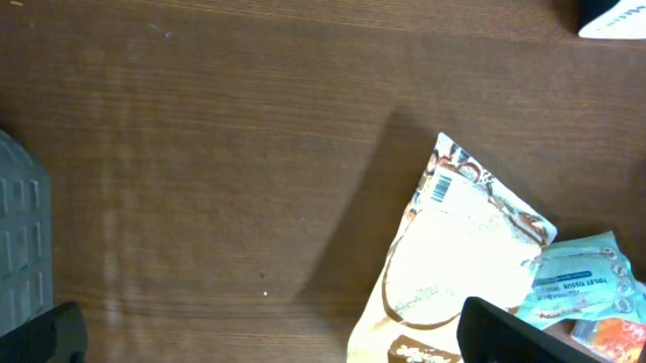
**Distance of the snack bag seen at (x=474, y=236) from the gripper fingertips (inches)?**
Approximately 11.0 inches

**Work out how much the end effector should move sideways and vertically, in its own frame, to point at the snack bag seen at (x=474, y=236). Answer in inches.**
6.7 inches right, then 4.2 inches down

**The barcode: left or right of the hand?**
Right

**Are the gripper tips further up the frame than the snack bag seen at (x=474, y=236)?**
No

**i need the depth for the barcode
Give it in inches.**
Approximately 12.6 inches

